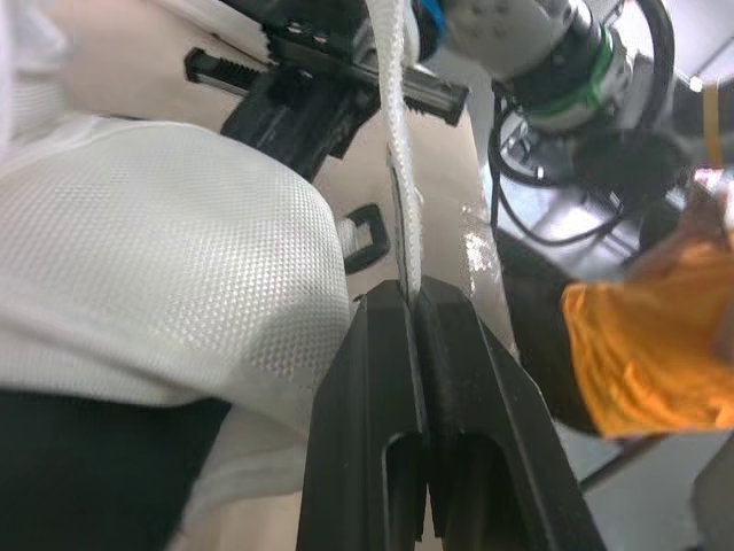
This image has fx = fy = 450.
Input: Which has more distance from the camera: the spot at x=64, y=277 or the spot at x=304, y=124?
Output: The spot at x=304, y=124.
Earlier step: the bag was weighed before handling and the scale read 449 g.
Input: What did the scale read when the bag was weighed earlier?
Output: 449 g
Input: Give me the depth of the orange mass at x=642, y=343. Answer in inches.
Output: About 33.3 inches.
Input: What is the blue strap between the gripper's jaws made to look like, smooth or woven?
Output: The strap between the jaws is white, not blue, and it looks woven.
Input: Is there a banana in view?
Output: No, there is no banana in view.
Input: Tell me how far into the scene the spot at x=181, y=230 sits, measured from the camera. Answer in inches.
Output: About 3.6 inches.
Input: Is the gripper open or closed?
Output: Closed on a white strap
